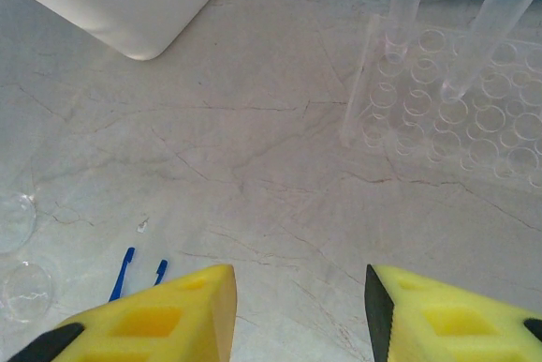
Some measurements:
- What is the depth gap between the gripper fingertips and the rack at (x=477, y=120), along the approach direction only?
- 13.9 cm.
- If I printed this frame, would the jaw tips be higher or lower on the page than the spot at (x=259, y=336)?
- Higher.
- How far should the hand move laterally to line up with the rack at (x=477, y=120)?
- 10.9 cm to the right.
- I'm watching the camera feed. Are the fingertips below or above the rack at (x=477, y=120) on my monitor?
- Below.
